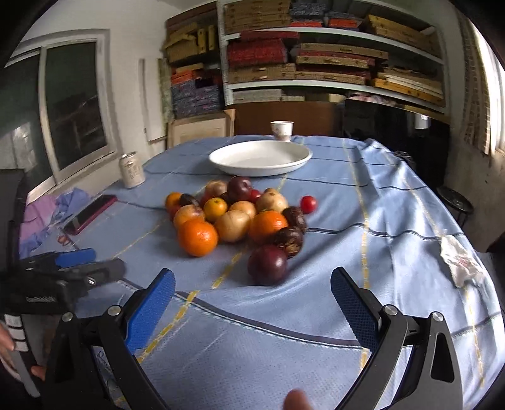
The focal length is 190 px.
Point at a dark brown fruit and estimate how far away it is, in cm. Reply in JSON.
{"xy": [267, 264], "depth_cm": 17.4}
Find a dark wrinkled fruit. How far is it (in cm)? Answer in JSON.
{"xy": [293, 214], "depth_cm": 23.7}
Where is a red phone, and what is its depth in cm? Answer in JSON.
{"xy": [102, 202], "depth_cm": 37.8}
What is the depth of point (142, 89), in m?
1.21
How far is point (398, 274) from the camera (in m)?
0.17
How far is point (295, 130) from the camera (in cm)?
136.1
